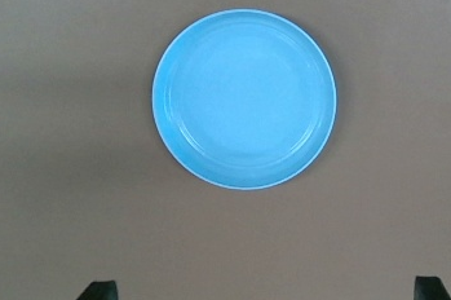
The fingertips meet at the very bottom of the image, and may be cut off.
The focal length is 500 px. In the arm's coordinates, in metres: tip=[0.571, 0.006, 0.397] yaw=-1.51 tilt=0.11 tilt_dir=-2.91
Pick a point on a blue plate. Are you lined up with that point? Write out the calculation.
Blue plate: at (244, 100)
Where the gripper would land: (285, 88)
Offset right in the image ≈ -0.046 m
Offset up in the image ≈ -0.012 m
Image right, in the arm's axes = (cos(yaw), sin(yaw)) = (cos(-1.51), sin(-1.51)) = (0.061, -0.998)
Image up, in the arm's axes = (-sin(yaw), cos(yaw)) = (0.998, 0.061)
Move = offset right × image right + offset up × image up = -0.046 × (0.061, -0.998) + (-0.012) × (0.998, 0.061) = (-0.015, 0.045) m
Goal = tip + move = (0.571, 0.006) + (-0.015, 0.045) = (0.556, 0.051) m
Length of the move = √((-0.015)² + 0.045²) = 0.047 m
Lined up (within 0.02 m)? 0.047 ≥ 0.02, so no
